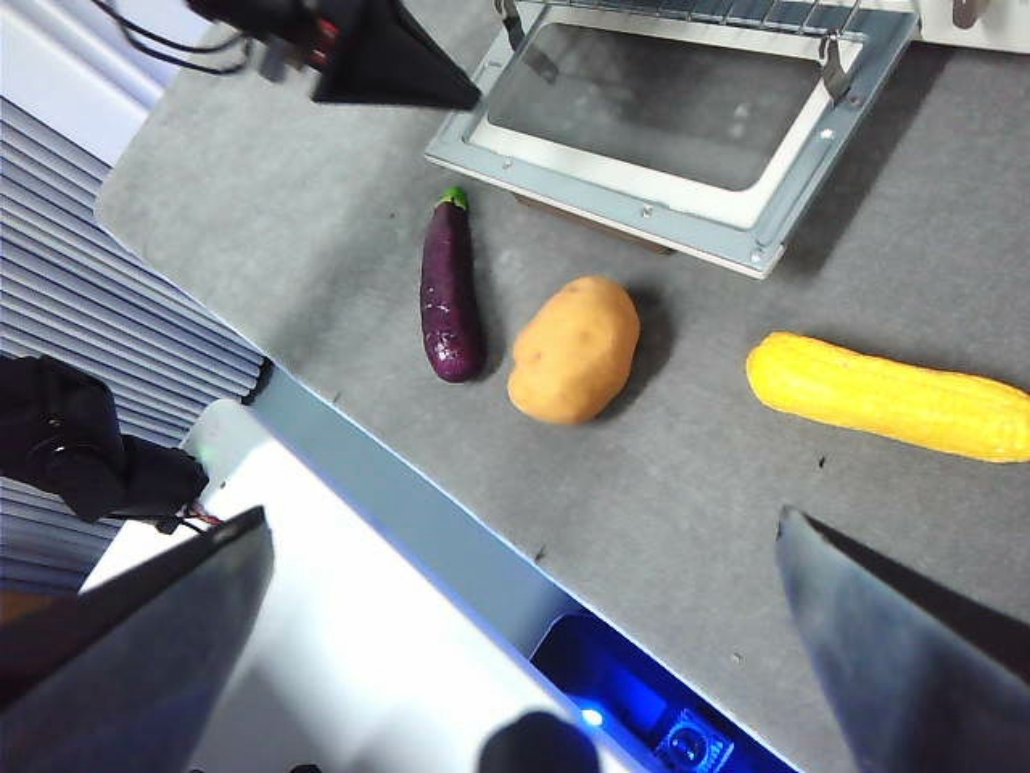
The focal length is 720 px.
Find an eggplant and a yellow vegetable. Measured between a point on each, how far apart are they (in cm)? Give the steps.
Eggplant: at (453, 330), depth: about 47.0 cm
Yellow vegetable: at (945, 411), depth: about 31.2 cm
Difference in the image plane: about 23.2 cm
Depth difference = 47.0 - 31.2 = 15.8 cm
Straight-line distance = sqrt(difference in the image plane^2 + depth difference^2) = sqrt(23.2^2 + 15.8^2) = 28.1 cm
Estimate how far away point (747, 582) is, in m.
0.359
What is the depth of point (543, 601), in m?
1.183
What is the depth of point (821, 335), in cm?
38.6
